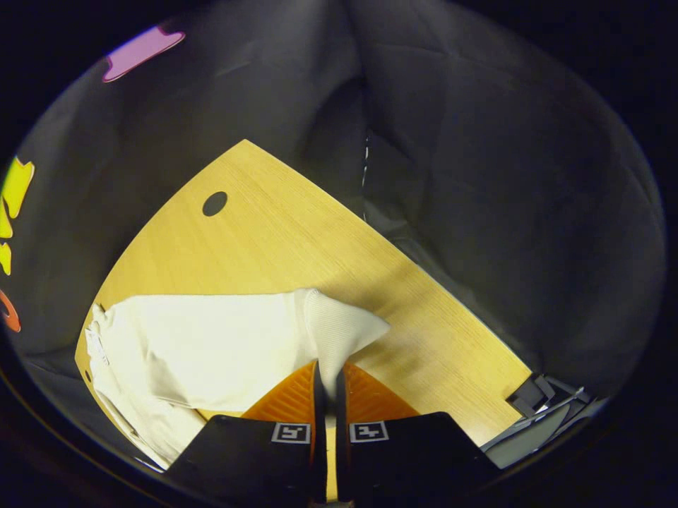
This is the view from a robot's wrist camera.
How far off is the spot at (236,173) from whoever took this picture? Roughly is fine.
roughly 40 cm
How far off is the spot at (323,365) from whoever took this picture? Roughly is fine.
roughly 13 cm
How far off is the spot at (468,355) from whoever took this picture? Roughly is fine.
roughly 20 cm
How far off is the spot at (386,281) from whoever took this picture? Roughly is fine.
roughly 26 cm
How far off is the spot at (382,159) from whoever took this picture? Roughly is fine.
roughly 68 cm
